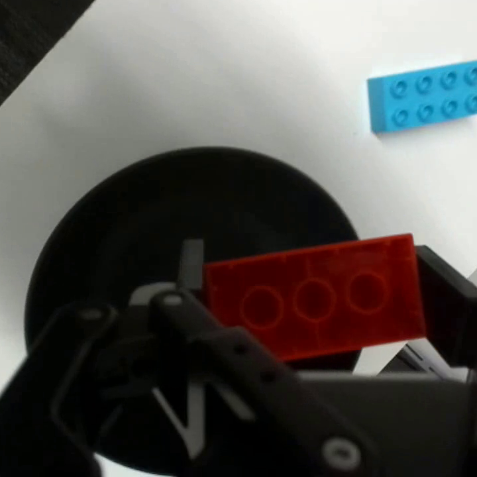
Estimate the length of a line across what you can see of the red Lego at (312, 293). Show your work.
True size ≈ 3.4 cm
Endpoints: (306, 248), (322, 355)
Size in the image = √((322 − 306)² + (355 − 248)²) = 108 px
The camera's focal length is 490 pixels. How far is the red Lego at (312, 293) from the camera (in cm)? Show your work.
Distance = focal length × true size / size in the image = 490 × 3.4 / 108 = 15.4 cm
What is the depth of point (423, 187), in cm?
32.0
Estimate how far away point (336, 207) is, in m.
0.242
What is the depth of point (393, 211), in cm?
31.9
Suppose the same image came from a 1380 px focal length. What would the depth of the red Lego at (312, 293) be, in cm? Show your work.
Distance = focal length × true size / size in the image = 1380 × 3.4 / 108 = 43.4 cm
